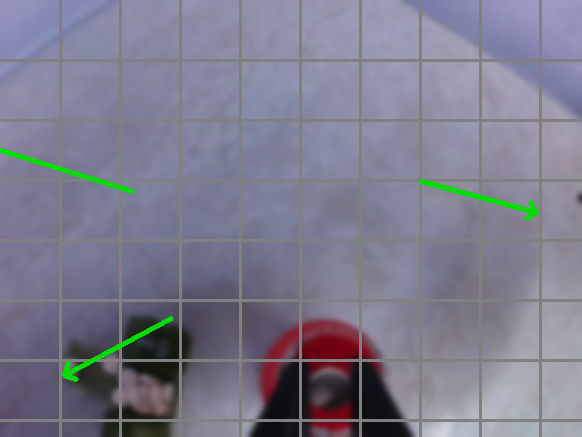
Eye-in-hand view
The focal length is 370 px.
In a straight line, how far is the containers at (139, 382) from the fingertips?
0.142 metres
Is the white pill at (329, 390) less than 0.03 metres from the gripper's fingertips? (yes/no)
Yes
